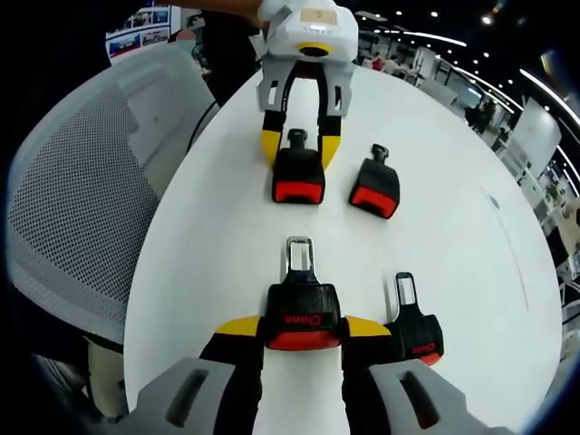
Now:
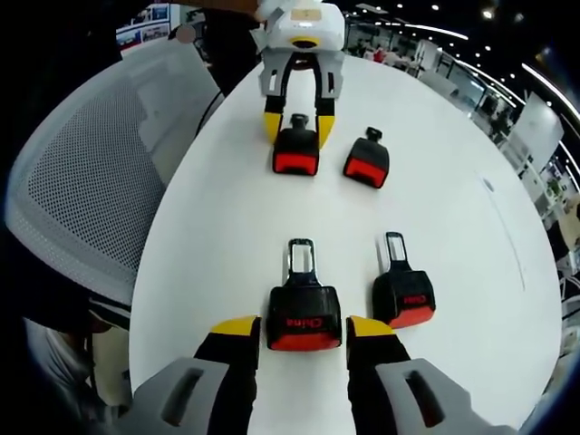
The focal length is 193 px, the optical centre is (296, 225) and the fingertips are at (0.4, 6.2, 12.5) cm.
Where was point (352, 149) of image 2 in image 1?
[359, 175]
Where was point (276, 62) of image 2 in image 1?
[278, 71]
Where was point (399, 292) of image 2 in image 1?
[408, 342]
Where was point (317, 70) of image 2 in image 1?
[323, 82]
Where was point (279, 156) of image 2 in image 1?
[280, 184]
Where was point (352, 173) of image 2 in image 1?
[359, 202]
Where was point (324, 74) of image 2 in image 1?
[331, 88]
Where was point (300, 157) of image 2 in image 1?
[303, 185]
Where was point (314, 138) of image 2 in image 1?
[315, 158]
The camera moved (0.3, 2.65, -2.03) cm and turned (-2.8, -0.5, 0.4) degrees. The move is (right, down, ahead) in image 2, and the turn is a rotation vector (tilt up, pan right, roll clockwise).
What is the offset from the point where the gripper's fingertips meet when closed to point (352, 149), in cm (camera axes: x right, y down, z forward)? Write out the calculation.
Same point in image 1: (359, 175)
Lens distortion: too large to triangulate
Estimated depth ≈ 20.9 cm
Right of the camera ≈ 6.6 cm
Down from the camera ≈ -8.9 cm
Offset = (right, down, depth) - fingertips = (6.6, -8.9, 20.9) - (0.4, 6.2, 12.5) = (6.2, -15.1, 8.4) cm
If I closed now, would that point be between the fingertips? no
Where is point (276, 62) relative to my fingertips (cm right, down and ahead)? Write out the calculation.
Same point in image 1: (278, 71)
Lens distortion: too large to triangulate
Estimated depth ≈ 16.3 cm
Right of the camera ≈ -2.2 cm
Down from the camera ≈ -19.0 cm
Offset = (right, down, depth) - fingertips = (-2.2, -19.0, 16.3) - (0.4, 6.2, 12.5) = (-2.6, -25.2, 3.8) cm
If I closed now, would that point be between the fingertips? no
